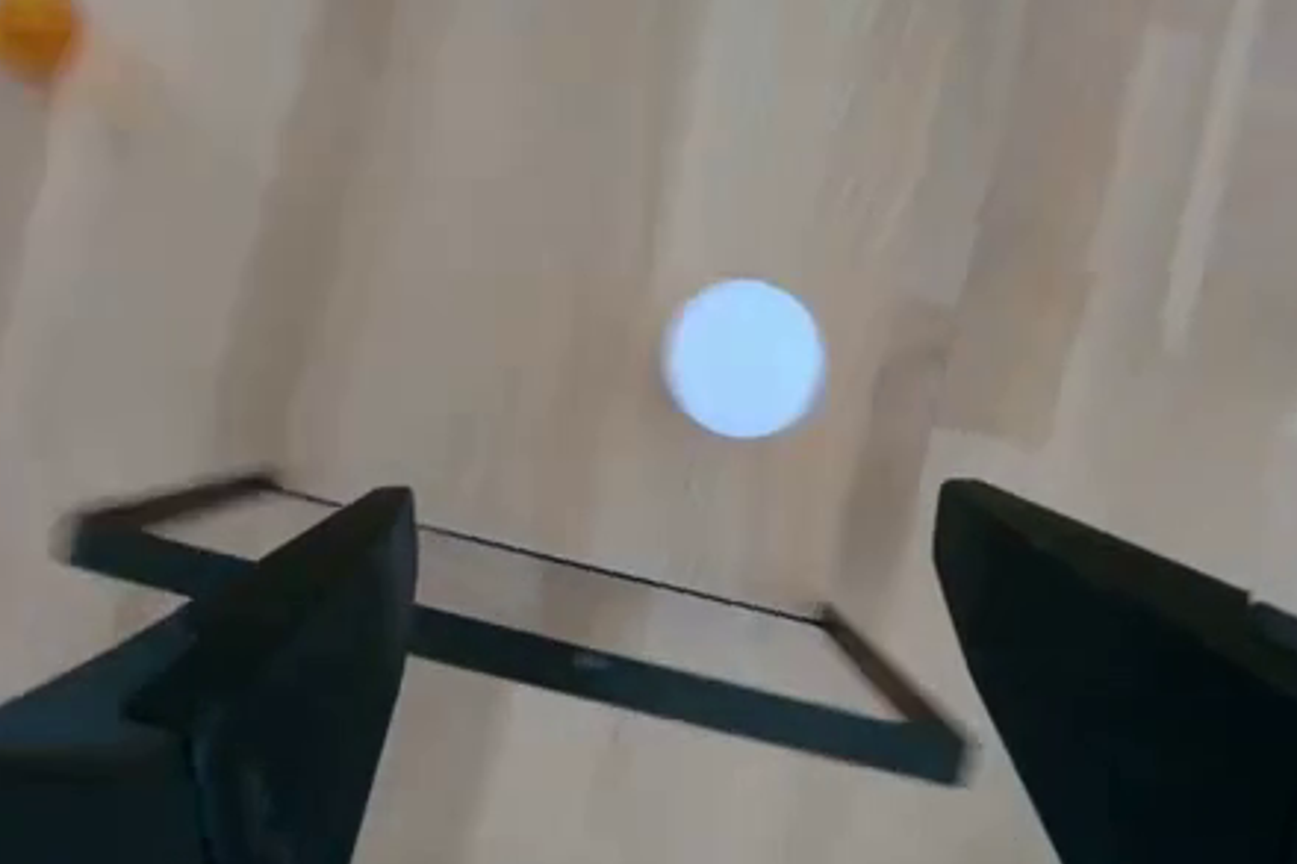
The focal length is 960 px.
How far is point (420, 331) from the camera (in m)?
0.343
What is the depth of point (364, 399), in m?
0.342
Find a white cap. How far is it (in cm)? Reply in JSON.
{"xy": [744, 349], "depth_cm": 27.7}
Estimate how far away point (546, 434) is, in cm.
34.2
